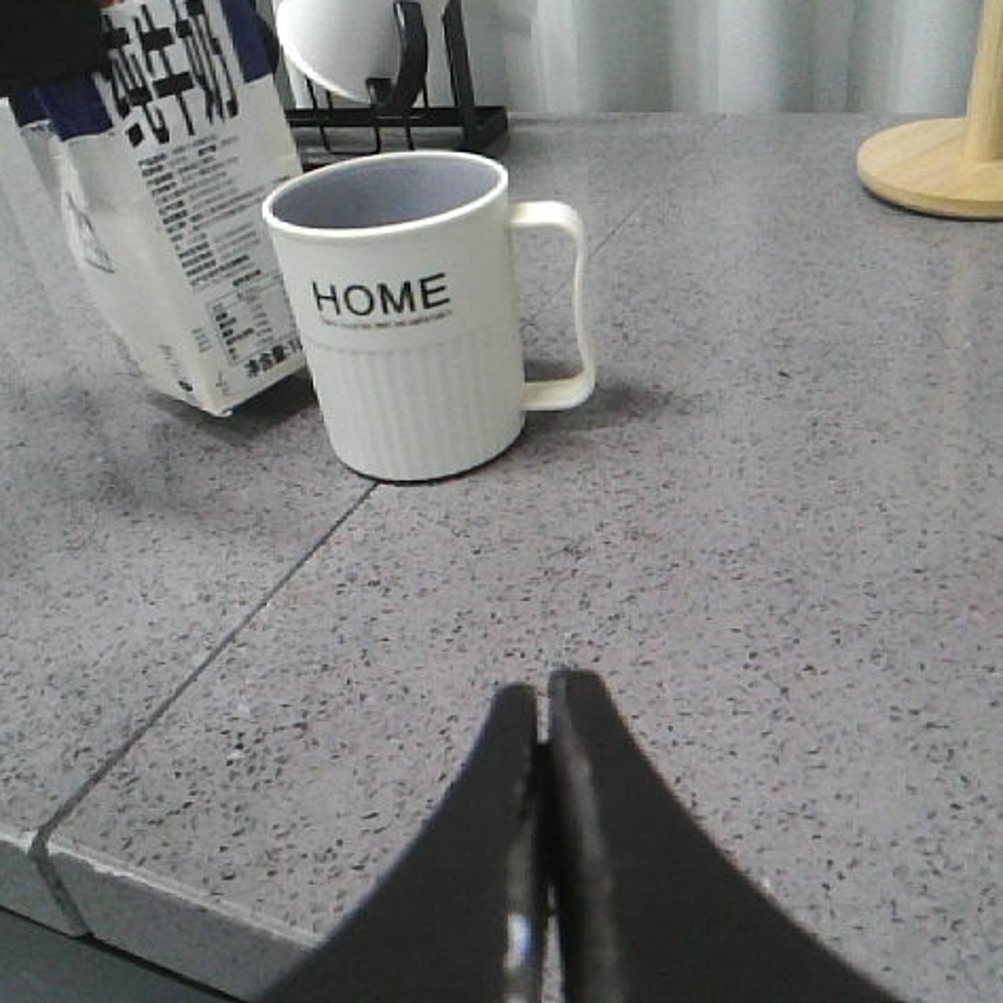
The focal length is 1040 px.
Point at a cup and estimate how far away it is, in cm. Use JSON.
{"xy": [394, 250], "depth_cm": 32.3}
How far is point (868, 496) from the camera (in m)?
0.343
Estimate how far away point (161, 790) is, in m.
0.270
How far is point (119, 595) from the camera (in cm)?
34.0
